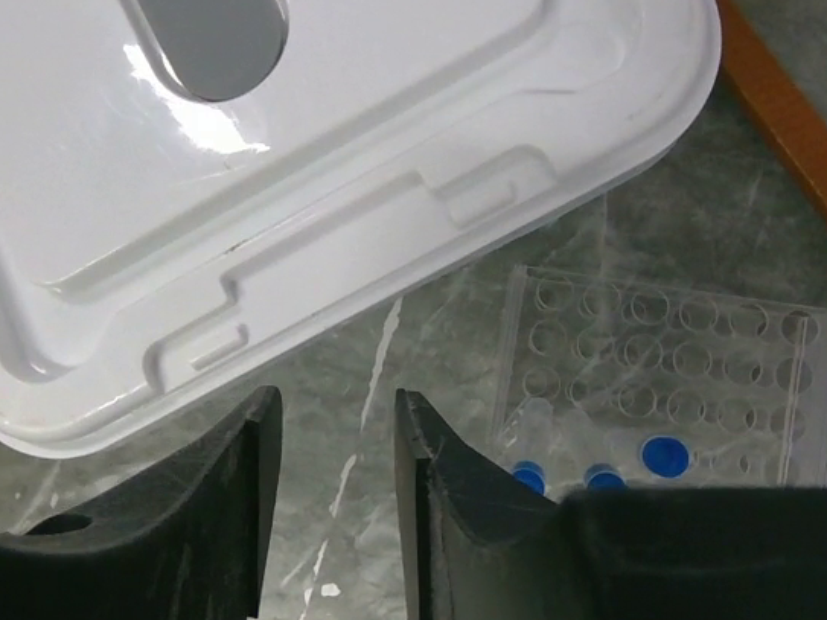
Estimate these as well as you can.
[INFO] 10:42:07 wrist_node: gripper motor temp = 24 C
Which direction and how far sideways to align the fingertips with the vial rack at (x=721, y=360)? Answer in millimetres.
right: 164
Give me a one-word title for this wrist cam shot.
Workbench
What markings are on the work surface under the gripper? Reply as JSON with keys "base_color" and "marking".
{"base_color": "grey-green", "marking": "pale irregular streaks"}
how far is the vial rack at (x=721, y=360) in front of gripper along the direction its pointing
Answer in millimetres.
93
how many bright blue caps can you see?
There are three blue caps in view.
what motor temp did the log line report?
The log reported a gripper motor temp of 24 C.
